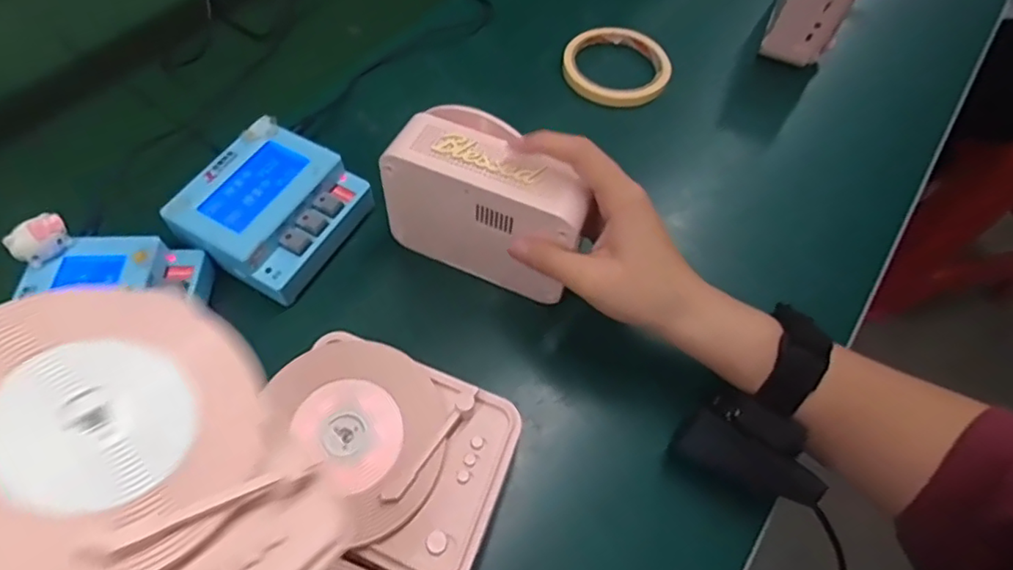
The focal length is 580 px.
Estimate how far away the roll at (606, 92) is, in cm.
51.8
